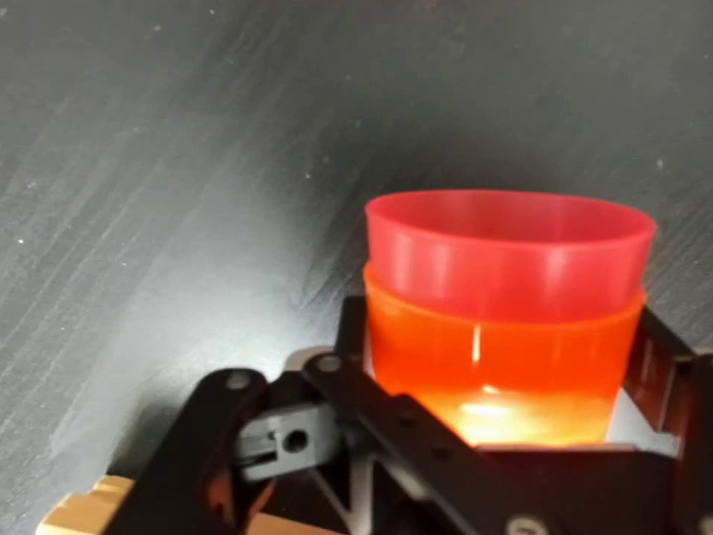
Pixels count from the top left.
Depth order question: does the point at (359,30) come after the point at (281,430) going away from the camera? -> Yes.
The point at (662,229) is how far from the point at (359,30)? (Unit: mm) -> About 124 millimetres.
I need the actual distance from the point at (600,143) to the point at (72,224), not the on-screen one. (Unit: mm) -> About 178 millimetres.
How far is the point at (662,229) from where the picture was taken? (Unit: mm) -> About 186 millimetres.
Taking depth into account, what's the distance between the point at (281,430) and the point at (538,51)? (Unit: mm) -> About 144 millimetres.
Figure out whether the point at (600,143) or the point at (452,331) is nearer the camera. -> The point at (452,331).
Report the depth value at the point at (538,51). (Unit: mm) -> About 177 millimetres.
